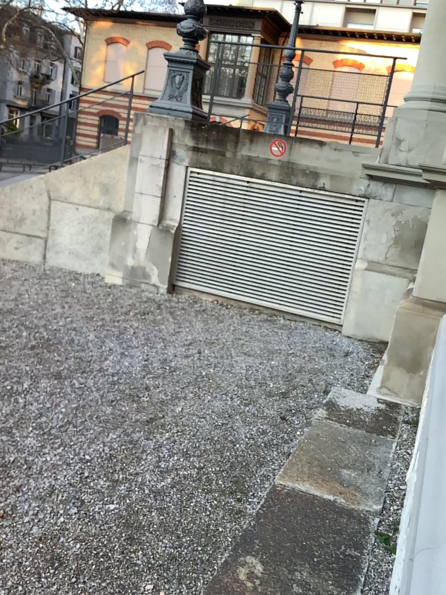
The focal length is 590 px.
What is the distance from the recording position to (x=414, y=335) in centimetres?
484

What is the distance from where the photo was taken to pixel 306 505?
124 inches

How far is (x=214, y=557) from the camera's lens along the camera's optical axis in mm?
2663

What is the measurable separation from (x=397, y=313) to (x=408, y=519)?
10.7ft

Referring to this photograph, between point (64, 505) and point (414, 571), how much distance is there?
6.07 feet

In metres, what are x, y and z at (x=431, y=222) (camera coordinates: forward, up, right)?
(4.82, 0.62, 1.71)

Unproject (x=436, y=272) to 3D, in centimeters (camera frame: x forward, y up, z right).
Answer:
(480, 21, 174)

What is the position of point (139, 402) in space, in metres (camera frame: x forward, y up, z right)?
(4.22, -0.74, -0.59)

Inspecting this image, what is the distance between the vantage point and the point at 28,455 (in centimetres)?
329

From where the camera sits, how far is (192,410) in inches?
166

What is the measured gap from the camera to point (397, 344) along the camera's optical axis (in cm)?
492

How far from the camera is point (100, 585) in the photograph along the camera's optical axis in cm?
241

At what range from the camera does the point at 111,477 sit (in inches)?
125

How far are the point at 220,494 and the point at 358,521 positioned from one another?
728 millimetres

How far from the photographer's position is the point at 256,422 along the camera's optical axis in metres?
4.19
